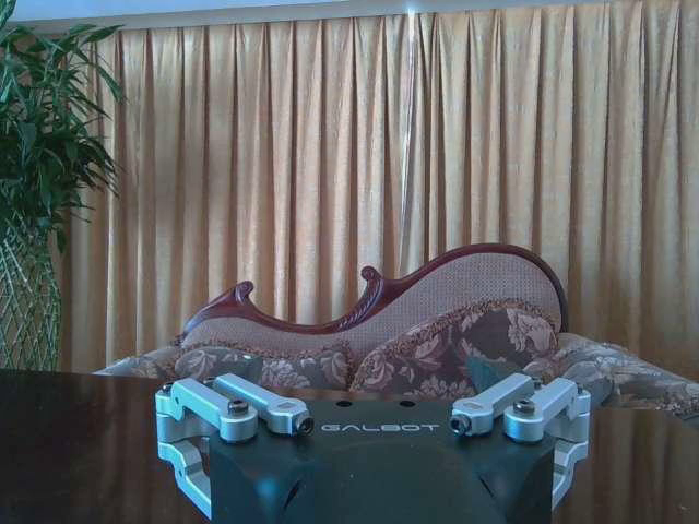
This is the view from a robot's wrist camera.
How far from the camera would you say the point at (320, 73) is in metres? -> 2.38
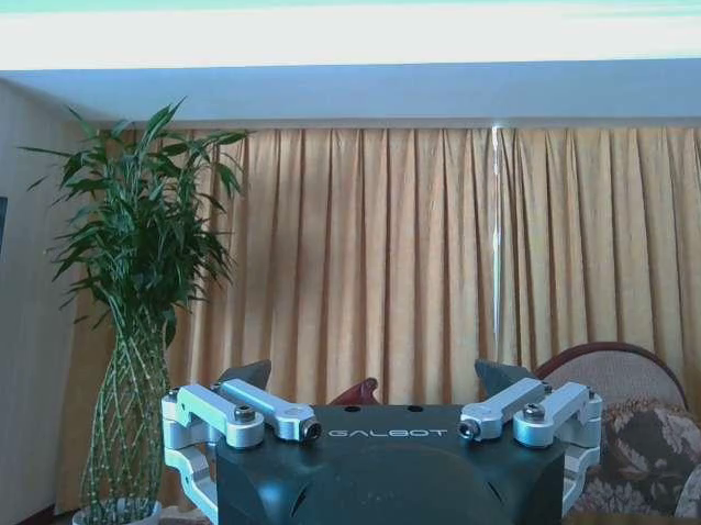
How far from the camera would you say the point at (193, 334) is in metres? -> 2.51
